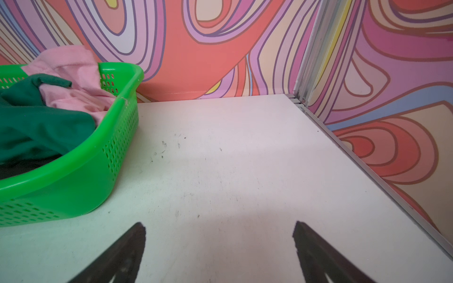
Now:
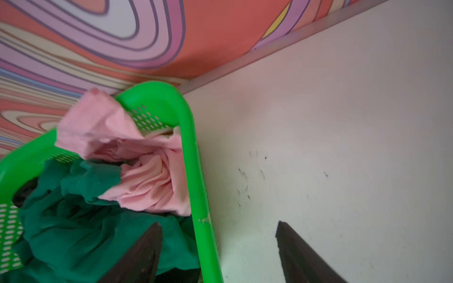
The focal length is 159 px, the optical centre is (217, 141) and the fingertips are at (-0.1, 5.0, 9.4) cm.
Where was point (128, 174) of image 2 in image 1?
[76, 90]
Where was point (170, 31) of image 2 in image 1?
[150, 63]
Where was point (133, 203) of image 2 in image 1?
[65, 103]
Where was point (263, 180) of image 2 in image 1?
[177, 149]
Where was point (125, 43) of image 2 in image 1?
[119, 56]
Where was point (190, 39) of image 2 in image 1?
[161, 74]
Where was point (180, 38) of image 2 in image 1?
[155, 70]
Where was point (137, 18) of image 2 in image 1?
[134, 47]
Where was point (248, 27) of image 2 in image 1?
[197, 83]
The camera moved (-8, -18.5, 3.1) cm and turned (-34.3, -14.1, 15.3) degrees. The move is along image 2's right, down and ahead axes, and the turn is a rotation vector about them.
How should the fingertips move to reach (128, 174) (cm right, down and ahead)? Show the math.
Same point in image 1: (76, 90)
Lens distortion: small
With the camera's turn undone = (76, 90) rotated by (34.3, 14.1, -15.3) degrees = (79, 21)
Parallax in y = 21 - 174 = -153 px
Pixels from centre = 21 - 141 = -120 px
Depth = (focal length * move down - pixels from centre * move ahead) / parallax = (159 * (-18.5) - (-120) * 3.1) / (-153) = (-2941.5 - (-372)) / (-153) = -2569.5 / (-153) = 16.8 cm
Right of the camera: about -9.4 cm
Down from the camera: about 3.3 cm
Offset = (right, down, depth) - fingertips = (-9.4, 3.3, 16.8) - (-0.1, 5.0, 9.4) = (-9.3, -1.7, 7.4) cm
Between the fingers? no
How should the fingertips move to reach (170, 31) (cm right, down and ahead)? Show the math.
Same point in image 1: (150, 63)
Lens distortion: small
With the camera's turn undone = (150, 63) rotated by (34.3, 14.1, -15.3) degrees = (122, -72)
Parallax in y = -72 - 31 = -103 px
Pixels from centre = -72 - 141 = -213 px
Depth = (focal length * move down - pixels from centre * move ahead) / parallax = (159 * (-18.5) - (-213) * 3.1) / (-103) = (-2941.5 - (-660.3)) / (-103) = -2281.2 / (-103) = 22.1 cm
Right of the camera: about -6.6 cm
Down from the camera: about -14.3 cm
Offset = (right, down, depth) - fingertips = (-6.6, -14.3, 22.1) - (-0.1, 5.0, 9.4) = (-6.5, -19.3, 12.7) cm
Between the fingers? no
